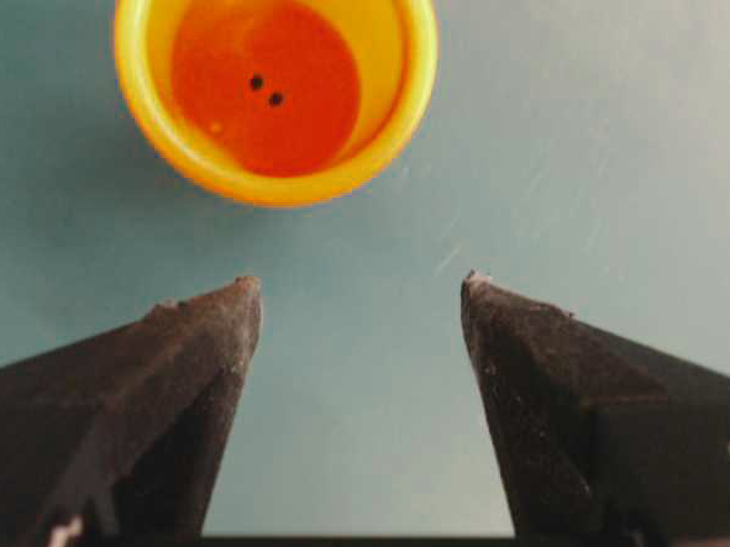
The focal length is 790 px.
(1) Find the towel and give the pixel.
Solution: towel not visible
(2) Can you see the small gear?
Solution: no
(3) From the camera, how far is the surface at (273, 466)? (Unit: inches) Leave out the unit.
Solution: 9.1
